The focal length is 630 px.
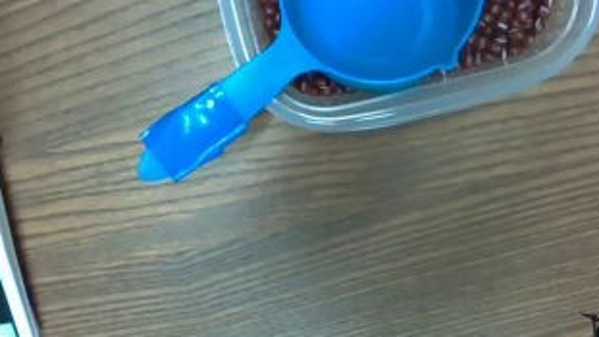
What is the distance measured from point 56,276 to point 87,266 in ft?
0.06

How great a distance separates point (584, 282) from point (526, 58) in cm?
14.9

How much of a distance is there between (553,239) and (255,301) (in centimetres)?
16.9

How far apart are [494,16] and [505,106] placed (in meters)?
0.07

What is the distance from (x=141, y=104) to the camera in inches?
13.46

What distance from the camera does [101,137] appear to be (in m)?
0.34

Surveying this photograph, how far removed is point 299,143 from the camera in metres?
0.34

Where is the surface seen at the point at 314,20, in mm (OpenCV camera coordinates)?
(7, -70, 293)

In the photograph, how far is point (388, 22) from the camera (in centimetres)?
30.4

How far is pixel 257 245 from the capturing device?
35.2cm

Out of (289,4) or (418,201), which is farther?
(418,201)

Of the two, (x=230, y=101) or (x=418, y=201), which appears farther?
(x=418, y=201)

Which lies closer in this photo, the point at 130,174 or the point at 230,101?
the point at 230,101

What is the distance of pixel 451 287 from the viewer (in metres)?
0.35

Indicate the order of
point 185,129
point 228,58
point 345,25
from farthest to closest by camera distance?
point 228,58, point 345,25, point 185,129

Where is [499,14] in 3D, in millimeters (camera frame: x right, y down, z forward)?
(92, -71, 287)

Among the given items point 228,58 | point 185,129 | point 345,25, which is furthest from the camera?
point 228,58

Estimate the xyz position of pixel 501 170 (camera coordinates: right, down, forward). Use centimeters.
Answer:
(11.0, 0.1, 34.5)

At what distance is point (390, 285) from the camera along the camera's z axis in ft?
1.16

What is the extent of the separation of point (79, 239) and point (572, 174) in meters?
0.28

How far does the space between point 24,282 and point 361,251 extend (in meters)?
0.19

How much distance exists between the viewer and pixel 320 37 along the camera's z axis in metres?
0.29

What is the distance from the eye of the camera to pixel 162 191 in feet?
1.14
